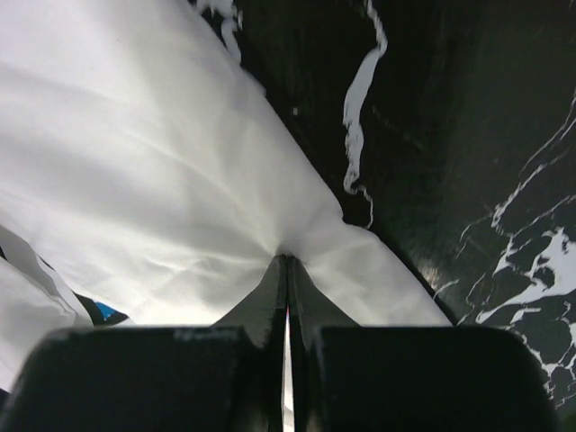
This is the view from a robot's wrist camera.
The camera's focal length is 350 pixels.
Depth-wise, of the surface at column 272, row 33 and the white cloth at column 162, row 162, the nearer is the surface at column 272, row 33.
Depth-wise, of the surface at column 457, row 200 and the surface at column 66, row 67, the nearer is the surface at column 66, row 67.
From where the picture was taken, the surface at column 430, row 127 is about 114 mm away.
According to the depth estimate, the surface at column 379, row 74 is 105 mm from the camera.
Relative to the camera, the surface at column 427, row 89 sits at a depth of 107 mm.
